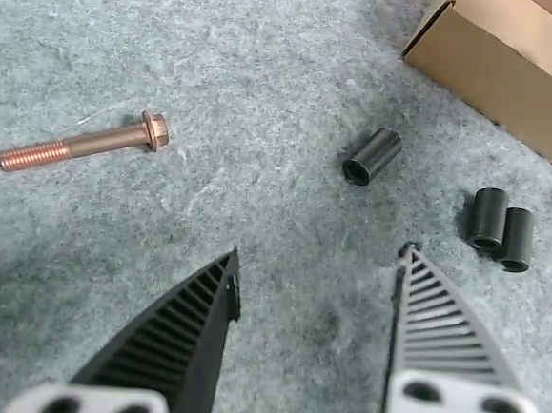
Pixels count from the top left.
Which is farther out, the spot at x=120, y=404 or the spot at x=255, y=22? Return JSON. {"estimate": "spot at x=255, y=22"}
How far apart, point to point, are the spot at x=401, y=15 and the spot at x=246, y=289, in inches? Return JSON. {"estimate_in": 8.9}
How much is the distance from the spot at x=255, y=22 to the spot at x=330, y=88, in inches? Return JSON. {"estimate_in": 2.5}
Could you estimate how far the spot at x=330, y=88 is from the camera, in inches? Return JSON. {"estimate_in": 10.3}
Tell me the distance from the viewpoint to the spot at x=518, y=262. Use inches. Return JSON. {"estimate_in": 9.5}
Estimate how far the spot at x=518, y=262 lies from the spot at x=120, y=404 in the physical scene. Use inches. Return JSON. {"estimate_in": 9.1}
What's the depth of the spot at x=246, y=289 in this frame, in inches? Return JSON. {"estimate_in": 8.1}
how far away is the spot at x=500, y=406 from the camera in this shot
Use inches. Return JSON. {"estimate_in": 2.7}
